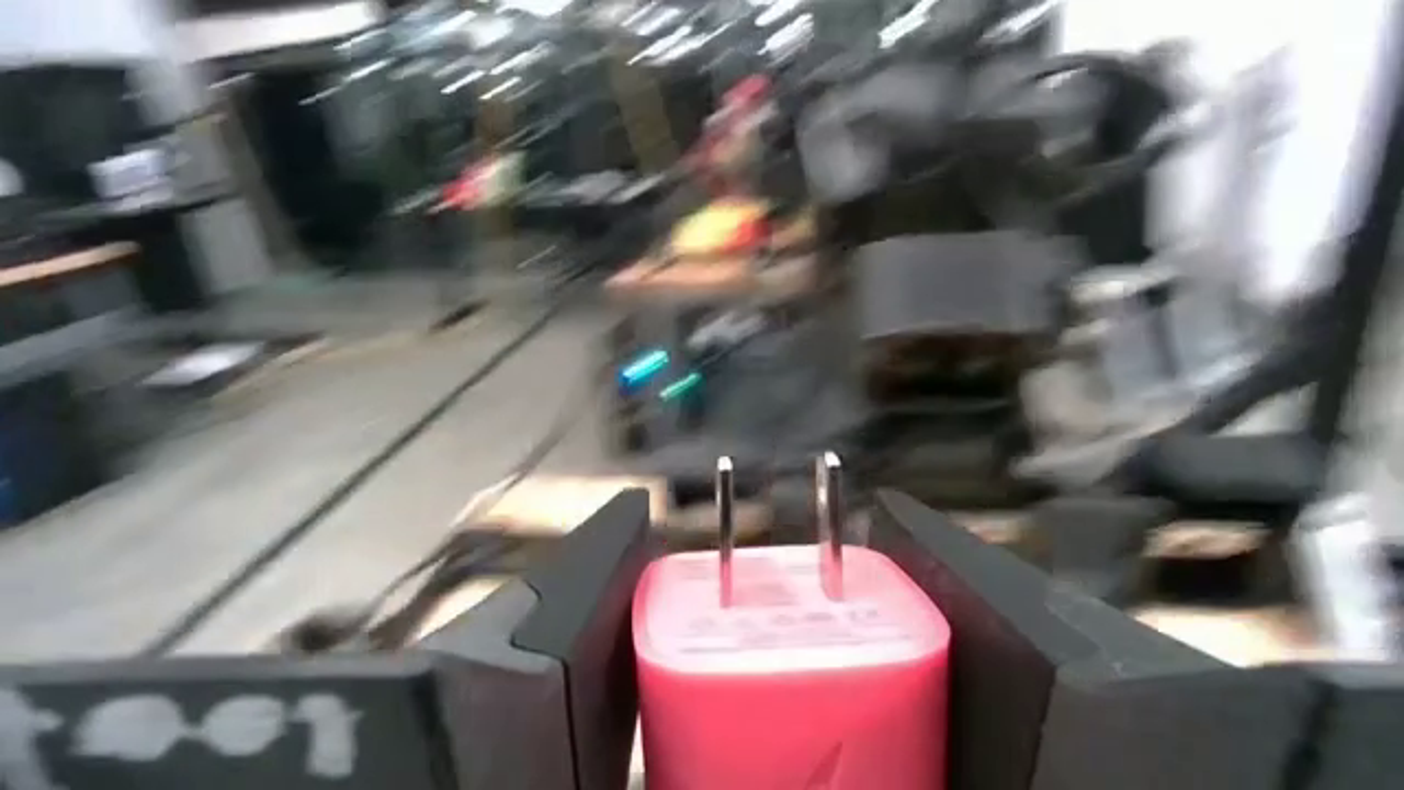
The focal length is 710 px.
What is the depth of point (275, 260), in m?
4.88
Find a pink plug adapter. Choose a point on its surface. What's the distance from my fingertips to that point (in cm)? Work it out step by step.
Where the fingertips would meet: at (772, 526), depth ≈ 11.0 cm
Pink plug adapter: at (793, 657), depth ≈ 7.1 cm
Ahead = object depth - fingertip depth = 7.1 - 11.0 = -3.9 cm
Right of the fingertips ≈ -0.1 cm
Down from the fingertips ≈ 0.7 cm
Distance = √(ahead² + right² + down²) = √((-3.9)² + (-0.1)² + 0.7²) = 4.0 cm
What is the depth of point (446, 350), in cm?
428.0
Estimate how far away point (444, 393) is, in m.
3.59
